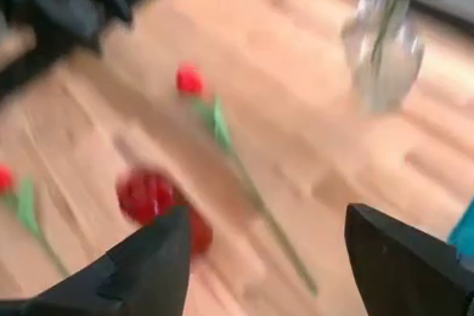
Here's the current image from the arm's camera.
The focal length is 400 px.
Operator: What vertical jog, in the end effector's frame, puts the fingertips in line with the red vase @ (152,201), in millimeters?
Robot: The gripper's vertical error to the red vase @ (152,201), expressed in its own frame, is 97mm down.
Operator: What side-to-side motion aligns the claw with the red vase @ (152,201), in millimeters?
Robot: In the left-right direction, the red vase @ (152,201) is displaced from the claw by 83mm left.
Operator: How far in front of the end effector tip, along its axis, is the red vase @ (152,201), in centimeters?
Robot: The forward offset of the red vase @ (152,201) from the gripper's fingertips along the tool axis is 19.7cm.
